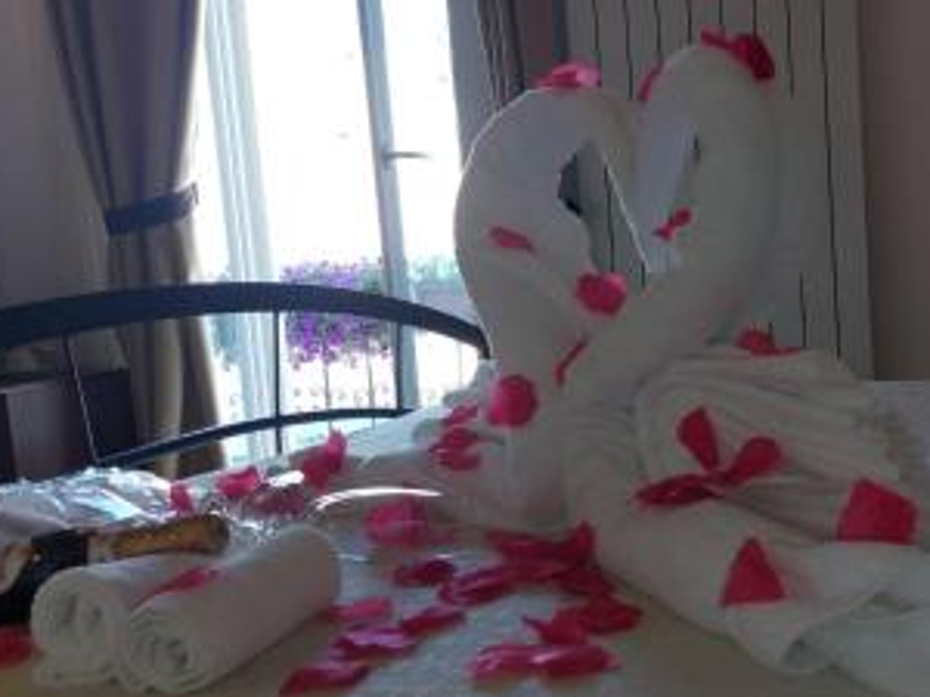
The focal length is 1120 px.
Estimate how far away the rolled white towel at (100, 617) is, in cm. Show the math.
Endpoints: (36, 681), (207, 559)
Actual span ≈ 13.6 cm
Apparent span = √((207 - 36)² + (681 - 559)²) = 210 px
Distance = focal length · actual span / apparent span = 1120 · 13.6 / 210 = 72.5 cm
